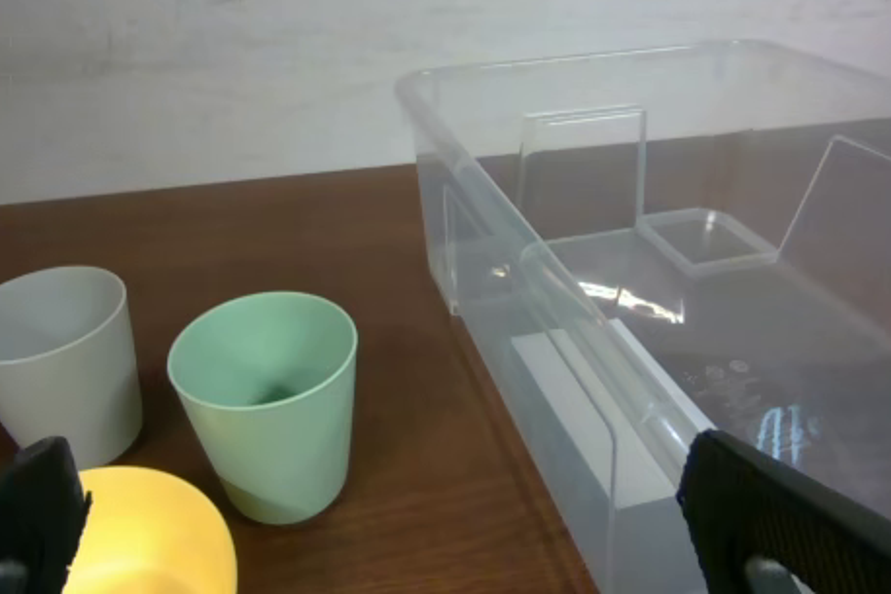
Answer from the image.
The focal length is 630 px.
(1) Which half of the frame is the better place to drop a tool that must not touch the mint cup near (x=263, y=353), right or left?
Solution: right
(2) If the mint cup were slid right in the camera's view with the gripper held still, would the two get closer?
Solution: yes
